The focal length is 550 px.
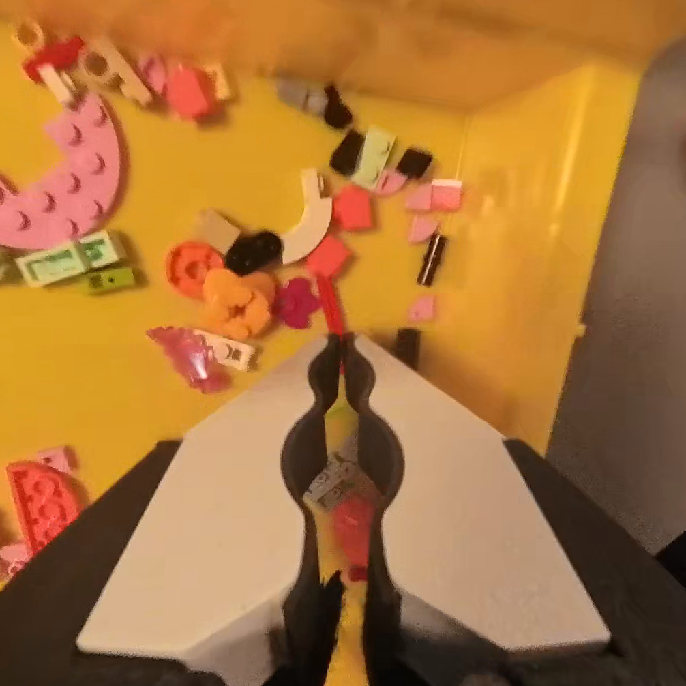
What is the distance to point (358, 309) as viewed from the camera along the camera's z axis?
0.174m

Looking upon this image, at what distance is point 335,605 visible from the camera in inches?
7.72

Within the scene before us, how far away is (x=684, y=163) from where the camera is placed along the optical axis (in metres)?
0.191

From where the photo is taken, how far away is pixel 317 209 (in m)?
0.158

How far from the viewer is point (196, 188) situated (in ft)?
0.512

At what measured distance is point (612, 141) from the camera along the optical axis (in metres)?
0.129

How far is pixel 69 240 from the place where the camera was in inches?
5.85

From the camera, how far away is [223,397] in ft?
0.560

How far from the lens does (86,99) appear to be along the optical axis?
144 mm
